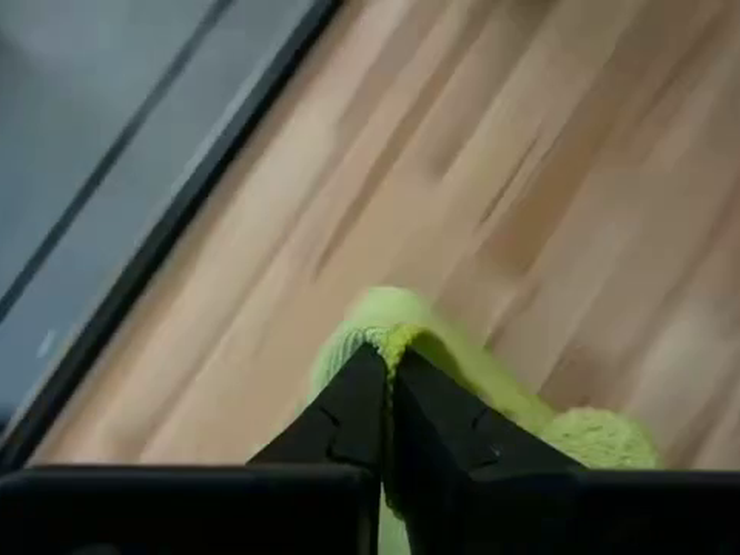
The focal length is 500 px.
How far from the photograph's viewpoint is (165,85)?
5.748 feet

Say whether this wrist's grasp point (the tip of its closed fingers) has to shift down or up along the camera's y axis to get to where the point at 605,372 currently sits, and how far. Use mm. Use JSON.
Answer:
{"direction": "down", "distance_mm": 37}

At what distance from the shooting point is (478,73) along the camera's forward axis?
1.315ft

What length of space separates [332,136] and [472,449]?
1.284 ft

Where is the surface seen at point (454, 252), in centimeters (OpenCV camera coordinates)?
(5.9, -1.8, 36.0)

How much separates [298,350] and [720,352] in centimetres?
26.8

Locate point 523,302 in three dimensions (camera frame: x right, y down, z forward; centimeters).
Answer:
(10.1, 1.7, 33.5)

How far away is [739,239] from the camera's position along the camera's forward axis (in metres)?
0.309

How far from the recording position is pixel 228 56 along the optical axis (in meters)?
1.713

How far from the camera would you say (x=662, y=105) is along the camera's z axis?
0.348 meters

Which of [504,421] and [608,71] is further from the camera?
[608,71]

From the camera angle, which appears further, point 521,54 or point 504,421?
point 521,54

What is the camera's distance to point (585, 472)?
0.120 feet

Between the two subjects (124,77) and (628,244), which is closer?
(628,244)

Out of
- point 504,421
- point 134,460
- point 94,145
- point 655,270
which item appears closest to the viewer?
point 504,421

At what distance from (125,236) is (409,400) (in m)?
1.717

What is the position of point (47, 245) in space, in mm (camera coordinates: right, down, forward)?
(-1129, -111, 1683)

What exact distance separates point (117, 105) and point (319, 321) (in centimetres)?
178.4

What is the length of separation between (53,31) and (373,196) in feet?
7.715

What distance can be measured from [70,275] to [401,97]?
1586 mm

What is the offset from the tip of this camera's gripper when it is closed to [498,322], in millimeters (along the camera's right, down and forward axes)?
(80, 10, 226)

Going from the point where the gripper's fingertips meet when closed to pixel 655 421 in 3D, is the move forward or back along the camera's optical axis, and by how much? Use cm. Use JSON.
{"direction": "forward", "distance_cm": 18.2}

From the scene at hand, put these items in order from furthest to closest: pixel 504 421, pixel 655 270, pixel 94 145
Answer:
pixel 94 145, pixel 655 270, pixel 504 421

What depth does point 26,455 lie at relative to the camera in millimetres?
418

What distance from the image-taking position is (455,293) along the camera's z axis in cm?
35.1

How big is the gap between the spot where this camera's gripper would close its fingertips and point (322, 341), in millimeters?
264

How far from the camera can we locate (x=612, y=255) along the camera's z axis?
1.074ft
